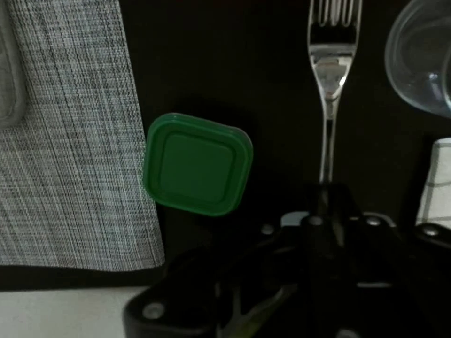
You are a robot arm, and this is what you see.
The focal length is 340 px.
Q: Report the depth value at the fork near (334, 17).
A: Its depth is about 15.3 centimetres.
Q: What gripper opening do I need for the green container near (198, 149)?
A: Around 8.9 centimetres across.
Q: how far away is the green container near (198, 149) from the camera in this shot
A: Roughly 29.2 centimetres.
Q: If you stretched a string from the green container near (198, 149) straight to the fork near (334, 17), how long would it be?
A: About 17.1 centimetres, straight-line.
